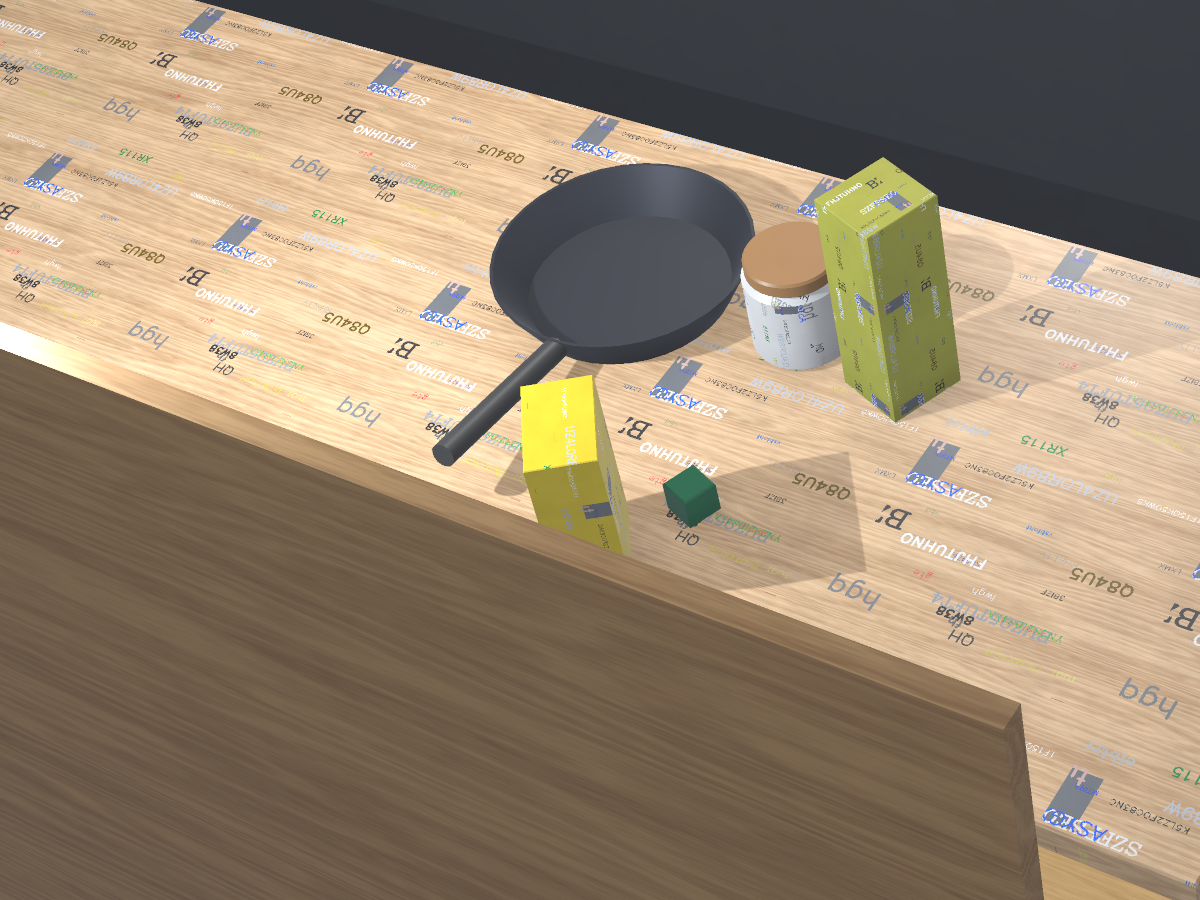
**What is the depth value of the jar at pixel (789,297) (feet)?**
The jar at pixel (789,297) sits about 7.4 feet away.

**the depth at the box at pixel (889,288) (feet)?**
Around 7.0 feet.

**Range to the cube at pixel (691,496) (feet)?**
Roughly 7.2 feet.

**What distance separates the surface at (293,45) from the camera (feet)?**
9.1 feet or so.

**how far the jar at pixel (789,297) from the cube at pixel (691,496)
Use feet.**
Straight line: 0.6 feet.

**Checking: how far is the surface at (922,887) from my camera right now (feet)?**
The camera is 5.3 feet from the surface at (922,887).

**Tell me the distance from the viewpoint to the pan at pixel (611,274). Use feet.**
Close to 8.0 feet.

